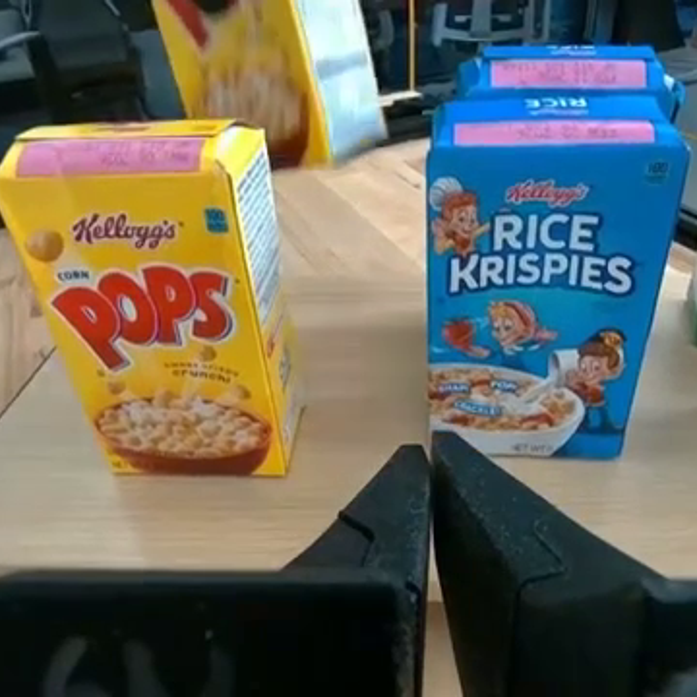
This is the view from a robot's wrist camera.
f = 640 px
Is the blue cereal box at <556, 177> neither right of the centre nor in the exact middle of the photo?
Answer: no
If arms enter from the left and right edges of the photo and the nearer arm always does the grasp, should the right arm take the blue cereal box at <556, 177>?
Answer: yes
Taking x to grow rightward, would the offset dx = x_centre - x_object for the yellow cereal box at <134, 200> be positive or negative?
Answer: positive
